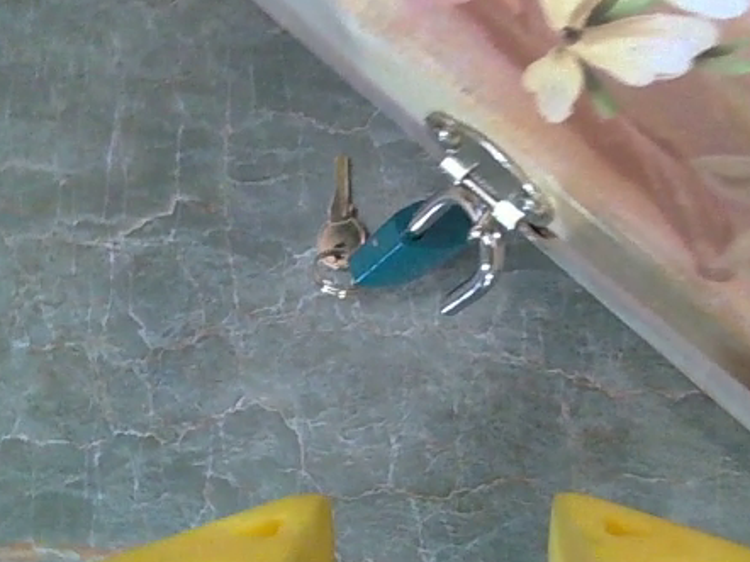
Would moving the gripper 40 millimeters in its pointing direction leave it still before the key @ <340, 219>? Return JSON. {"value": true}
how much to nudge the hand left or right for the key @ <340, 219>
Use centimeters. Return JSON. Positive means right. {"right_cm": -2.7}
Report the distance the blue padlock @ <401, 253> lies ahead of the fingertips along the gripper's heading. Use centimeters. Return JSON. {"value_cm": 6.0}
